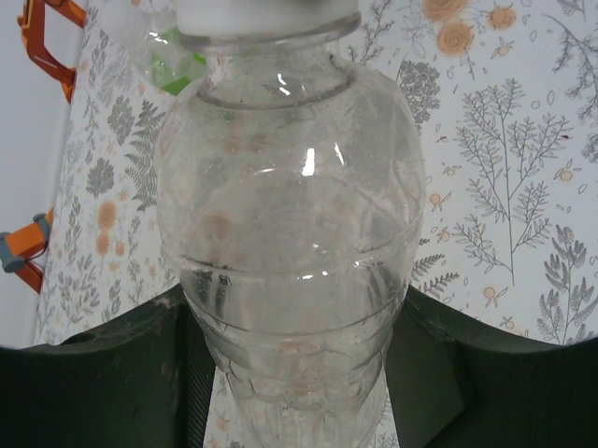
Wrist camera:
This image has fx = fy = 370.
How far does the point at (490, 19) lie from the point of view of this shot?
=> 0.315 m
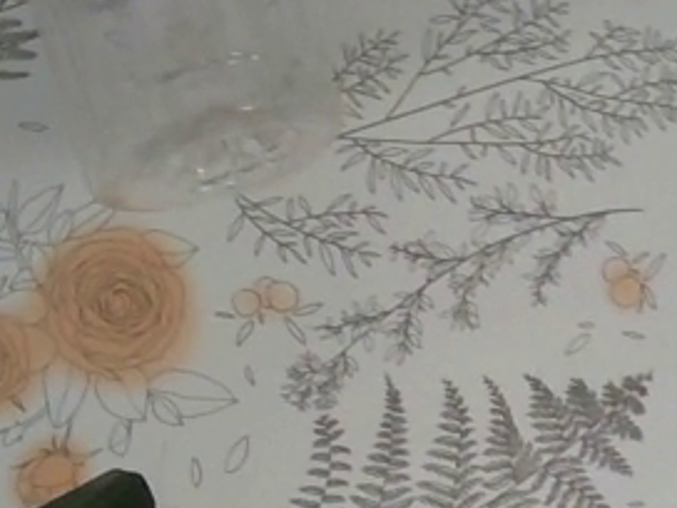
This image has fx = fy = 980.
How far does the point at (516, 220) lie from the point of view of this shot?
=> 0.295 m
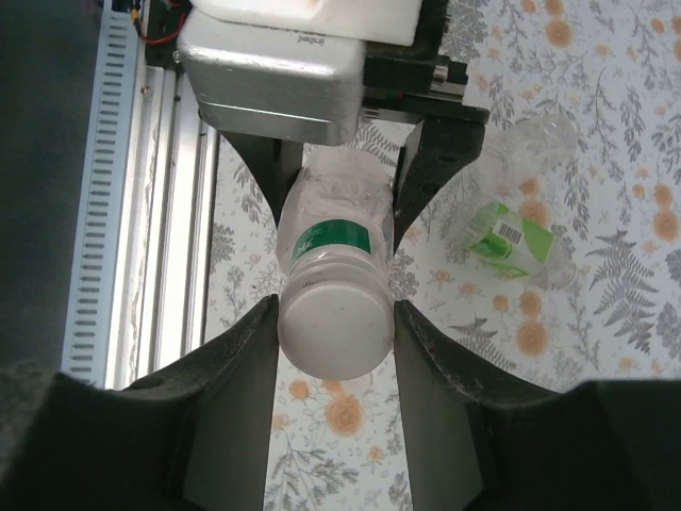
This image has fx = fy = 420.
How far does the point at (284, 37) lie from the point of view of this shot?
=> 0.089 m
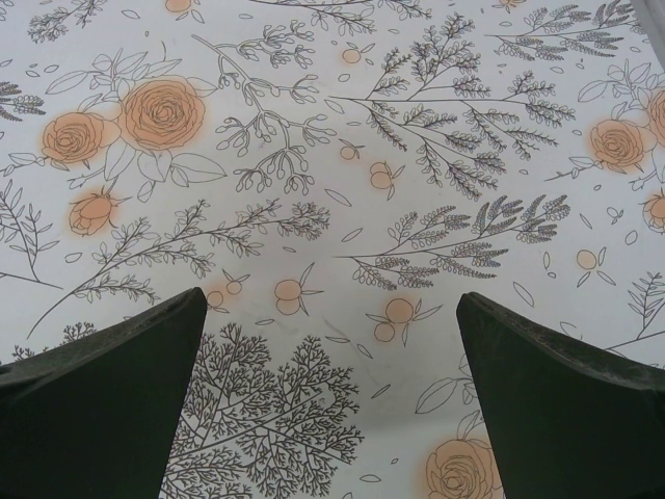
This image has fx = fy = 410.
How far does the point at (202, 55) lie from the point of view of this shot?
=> 0.202 m
